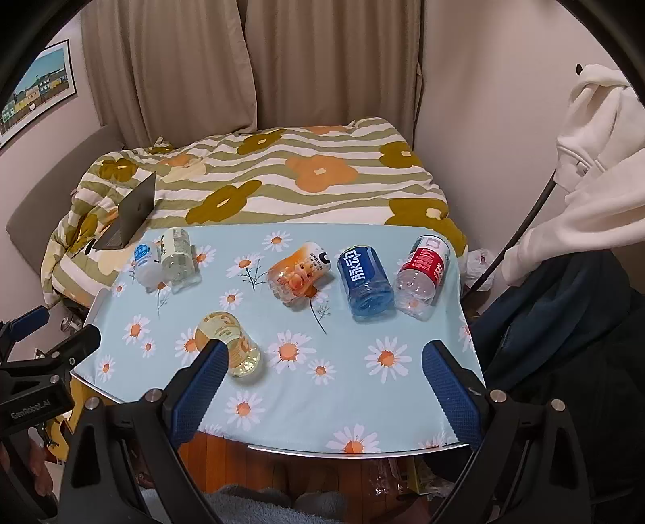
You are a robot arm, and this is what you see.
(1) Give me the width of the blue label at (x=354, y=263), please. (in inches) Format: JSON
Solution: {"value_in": 1.8}
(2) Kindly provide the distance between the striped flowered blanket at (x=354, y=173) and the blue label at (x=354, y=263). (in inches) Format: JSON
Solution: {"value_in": 27.4}
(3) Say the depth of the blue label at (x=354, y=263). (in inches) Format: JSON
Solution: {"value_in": 13.6}
